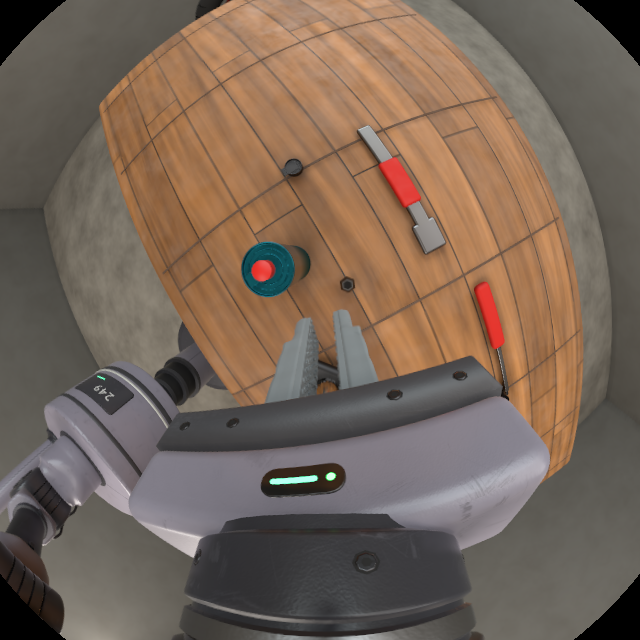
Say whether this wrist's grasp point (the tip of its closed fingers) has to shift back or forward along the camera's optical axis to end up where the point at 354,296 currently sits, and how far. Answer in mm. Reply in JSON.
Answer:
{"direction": "forward", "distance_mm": 198}

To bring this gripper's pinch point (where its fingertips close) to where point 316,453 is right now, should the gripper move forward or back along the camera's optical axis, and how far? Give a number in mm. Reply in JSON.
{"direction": "back", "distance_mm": 134}

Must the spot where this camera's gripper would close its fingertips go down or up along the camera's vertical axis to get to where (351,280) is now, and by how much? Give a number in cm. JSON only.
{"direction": "up", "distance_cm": 6.6}

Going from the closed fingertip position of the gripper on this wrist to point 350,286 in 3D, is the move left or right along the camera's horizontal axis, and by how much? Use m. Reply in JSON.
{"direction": "right", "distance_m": 0.043}

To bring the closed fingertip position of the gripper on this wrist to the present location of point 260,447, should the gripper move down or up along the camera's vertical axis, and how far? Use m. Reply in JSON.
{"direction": "down", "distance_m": 0.028}

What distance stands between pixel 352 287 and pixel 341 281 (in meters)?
0.019

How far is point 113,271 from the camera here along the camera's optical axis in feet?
4.126

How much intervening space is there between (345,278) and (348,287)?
0.057 feet

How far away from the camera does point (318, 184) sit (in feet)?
1.117

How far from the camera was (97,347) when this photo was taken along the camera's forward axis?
1448mm

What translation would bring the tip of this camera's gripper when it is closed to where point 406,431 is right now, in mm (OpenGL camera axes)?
(16, -19, 135)

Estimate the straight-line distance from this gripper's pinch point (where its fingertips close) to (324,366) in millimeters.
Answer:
224

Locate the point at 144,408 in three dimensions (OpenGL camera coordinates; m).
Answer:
(-0.397, -0.200, -0.434)

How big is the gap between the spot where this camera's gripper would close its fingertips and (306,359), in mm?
60

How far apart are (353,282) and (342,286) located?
1.8 centimetres

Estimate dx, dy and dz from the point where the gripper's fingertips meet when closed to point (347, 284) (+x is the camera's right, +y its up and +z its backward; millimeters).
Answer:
(39, 62, -193)

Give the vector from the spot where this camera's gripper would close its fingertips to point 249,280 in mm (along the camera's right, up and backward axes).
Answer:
(-78, 48, -63)

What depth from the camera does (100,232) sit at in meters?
1.189

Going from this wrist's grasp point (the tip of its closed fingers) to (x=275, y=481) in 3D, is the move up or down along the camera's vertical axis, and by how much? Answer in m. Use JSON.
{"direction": "down", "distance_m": 0.029}

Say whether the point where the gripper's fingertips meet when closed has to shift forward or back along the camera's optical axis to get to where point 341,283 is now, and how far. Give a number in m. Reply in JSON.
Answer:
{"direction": "forward", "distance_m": 0.186}
